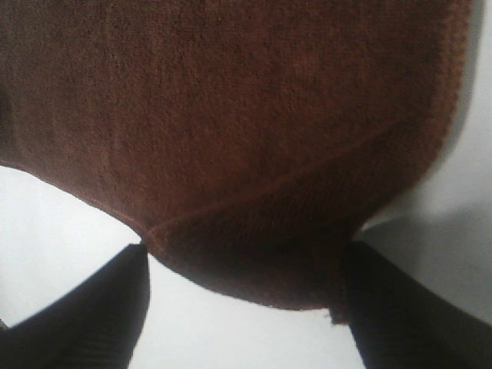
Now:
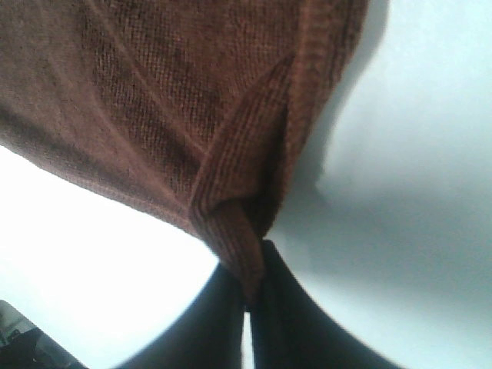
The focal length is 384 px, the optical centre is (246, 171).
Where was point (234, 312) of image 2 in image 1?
on the gripper
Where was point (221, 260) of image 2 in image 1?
on the gripper
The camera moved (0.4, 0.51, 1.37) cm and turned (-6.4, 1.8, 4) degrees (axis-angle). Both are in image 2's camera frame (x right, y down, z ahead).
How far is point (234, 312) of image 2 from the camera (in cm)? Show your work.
Match in image 1: it moves with the camera, so can't triangulate
Estimated depth ≈ 8.1 cm
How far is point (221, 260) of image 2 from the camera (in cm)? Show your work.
Match in image 1: it moves with the camera, so can't triangulate
Estimated depth ≈ 10.1 cm
